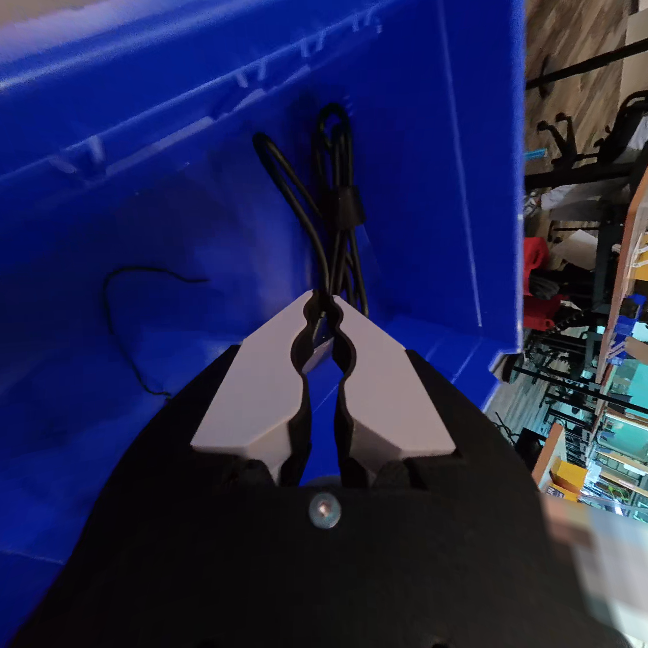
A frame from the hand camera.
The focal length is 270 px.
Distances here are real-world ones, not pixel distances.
The segment joining pixel (582, 404) and pixel (443, 21) has a length of 588 centimeters.
The image puts pixel (494, 150) at a depth of 13 centimeters.
The depth of pixel (419, 119) is 14 centimeters.
Weighing pixel (582, 404) against pixel (534, 14) for camera distance, the nearer is pixel (534, 14).
The camera depth at pixel (443, 21) is 11 centimeters.
Measured from the camera, pixel (269, 181) is 16 centimeters away.
Measured from the camera, pixel (557, 111) is 218 centimeters away.
